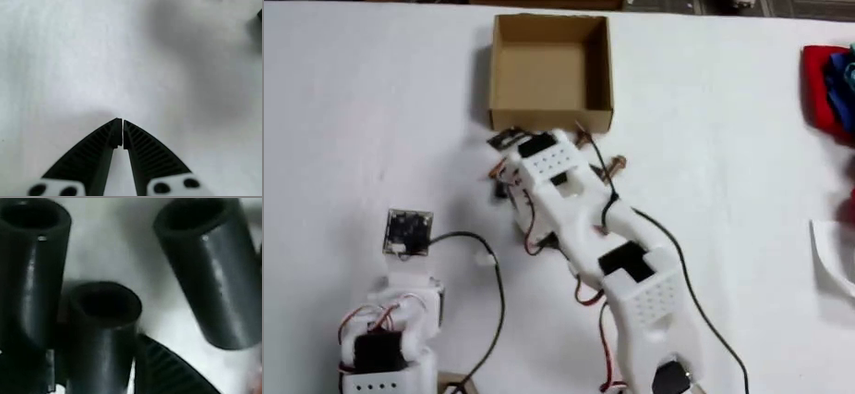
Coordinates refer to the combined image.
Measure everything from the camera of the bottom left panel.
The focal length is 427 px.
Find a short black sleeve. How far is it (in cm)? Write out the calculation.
Position in the image: (104, 348)
Endpoints: (64, 346), (134, 352)
Size in pixels = sqrt((134 - 64)^2 + (352 - 346)^2) = 70 px
Physical size: about 1.8 cm
Depth = focal length * physical size / size in pixels = 427 * 1.8 / 70 = 11.0 cm
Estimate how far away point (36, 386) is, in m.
0.106
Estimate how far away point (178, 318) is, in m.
0.118
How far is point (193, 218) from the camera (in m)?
0.096
